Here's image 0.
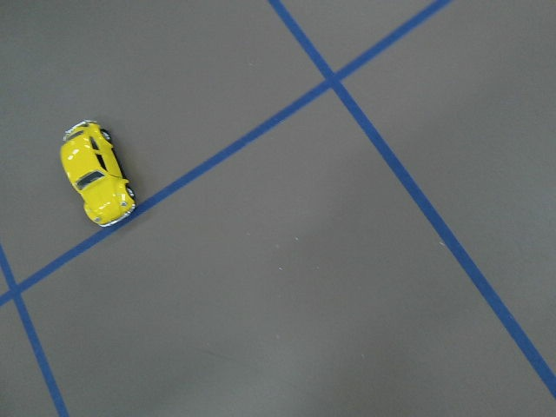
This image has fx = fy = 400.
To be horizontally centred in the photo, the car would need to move right.
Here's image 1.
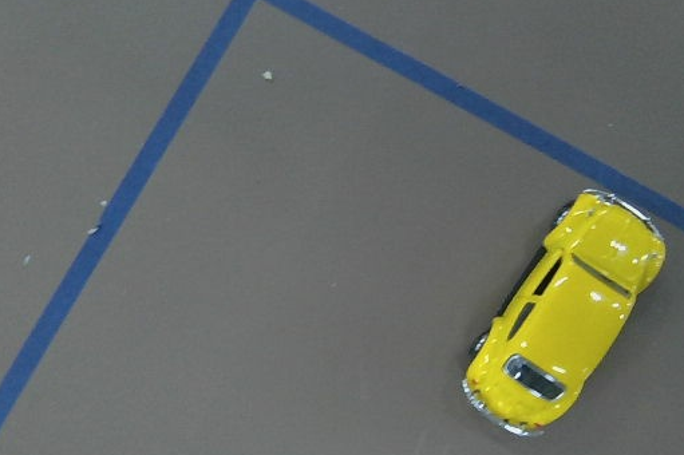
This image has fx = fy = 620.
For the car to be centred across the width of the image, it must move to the left.
